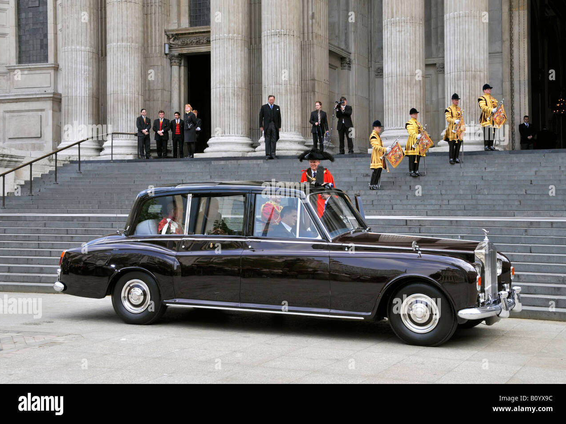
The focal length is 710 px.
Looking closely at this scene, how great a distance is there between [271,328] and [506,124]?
19.4m

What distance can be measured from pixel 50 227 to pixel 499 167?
1078 cm

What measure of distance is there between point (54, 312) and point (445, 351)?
5929mm

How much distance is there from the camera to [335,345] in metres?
7.99

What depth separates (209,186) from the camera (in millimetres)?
9183

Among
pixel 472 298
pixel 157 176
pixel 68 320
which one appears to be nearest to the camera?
pixel 472 298

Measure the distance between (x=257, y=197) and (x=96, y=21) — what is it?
1935 centimetres

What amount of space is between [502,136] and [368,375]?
19337 mm

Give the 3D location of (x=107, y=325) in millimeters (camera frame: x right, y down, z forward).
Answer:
(-2295, 1488, 9305)

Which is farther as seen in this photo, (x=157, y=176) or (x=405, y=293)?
(x=157, y=176)

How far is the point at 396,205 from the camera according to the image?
15523 mm

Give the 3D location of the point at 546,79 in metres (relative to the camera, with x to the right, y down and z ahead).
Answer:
(12.88, -6.48, 34.77)

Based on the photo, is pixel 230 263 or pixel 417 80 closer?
pixel 230 263

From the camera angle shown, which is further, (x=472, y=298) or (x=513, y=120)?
(x=513, y=120)

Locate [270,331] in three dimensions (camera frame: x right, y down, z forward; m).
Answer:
(-0.15, 1.48, 8.82)

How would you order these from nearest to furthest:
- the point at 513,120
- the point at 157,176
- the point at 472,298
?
the point at 472,298, the point at 157,176, the point at 513,120

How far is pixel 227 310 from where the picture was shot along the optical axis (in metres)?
9.12

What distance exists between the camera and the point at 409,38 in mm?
21550

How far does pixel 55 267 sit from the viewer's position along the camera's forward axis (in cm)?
1361

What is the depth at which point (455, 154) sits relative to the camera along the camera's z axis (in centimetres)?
1847

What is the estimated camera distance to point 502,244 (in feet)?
39.7

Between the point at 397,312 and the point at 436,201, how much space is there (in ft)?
26.1

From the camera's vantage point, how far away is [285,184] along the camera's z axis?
892 centimetres
